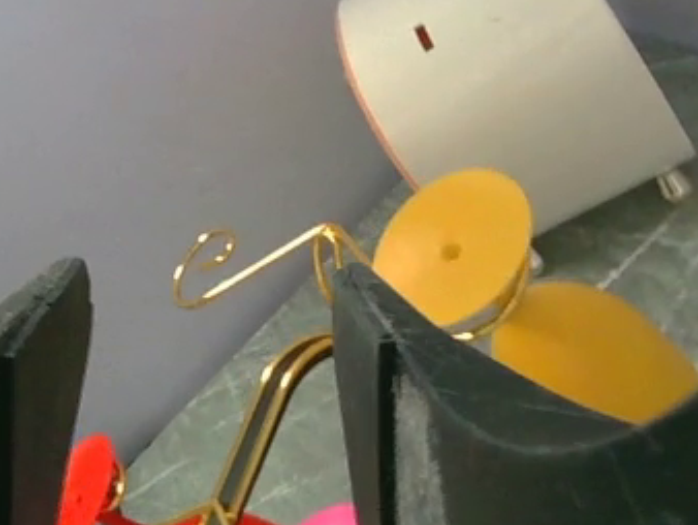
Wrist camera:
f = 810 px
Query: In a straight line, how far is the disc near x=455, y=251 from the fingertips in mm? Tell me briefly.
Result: Distance from the fingertips to the disc near x=455, y=251: 212 millimetres.
